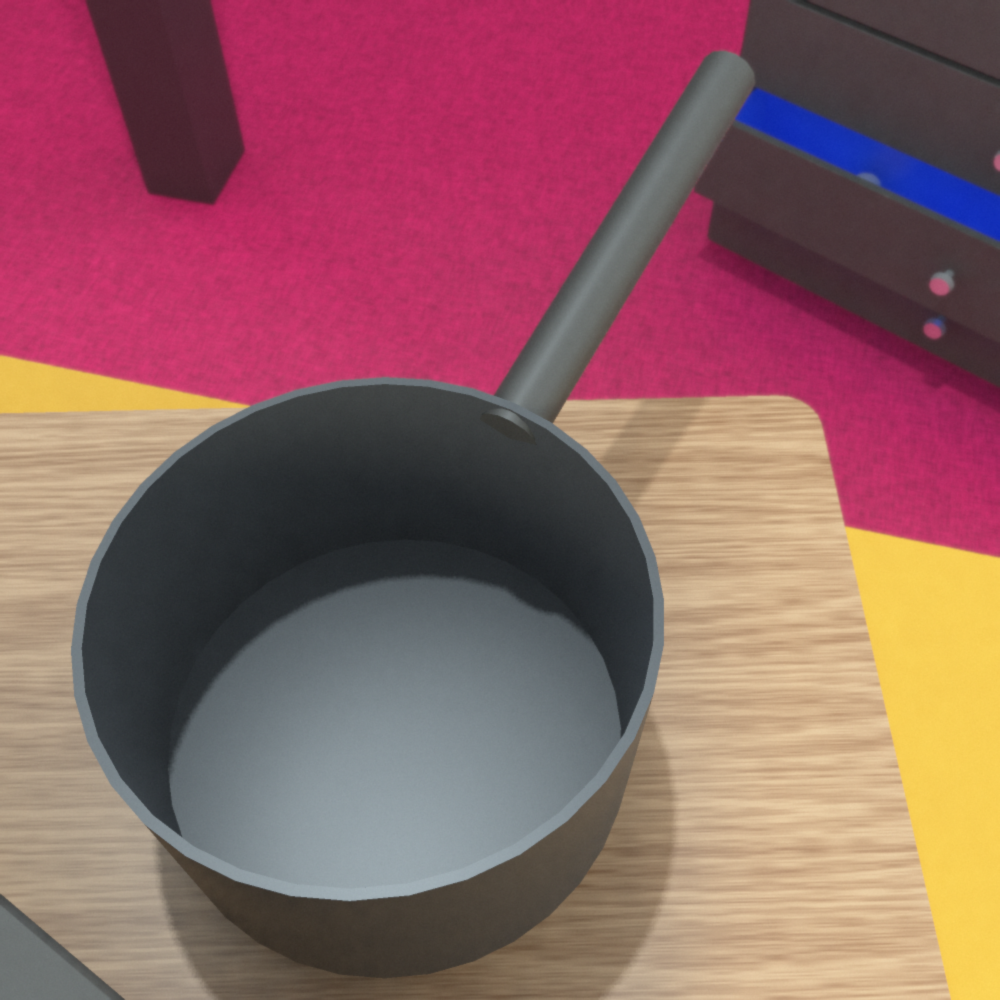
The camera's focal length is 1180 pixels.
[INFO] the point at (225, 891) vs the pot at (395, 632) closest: The point at (225, 891)
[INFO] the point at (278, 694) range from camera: 16.7 inches
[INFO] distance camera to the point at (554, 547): 16.7 inches
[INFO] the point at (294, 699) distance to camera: 16.7 inches
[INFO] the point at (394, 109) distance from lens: 76.2 inches
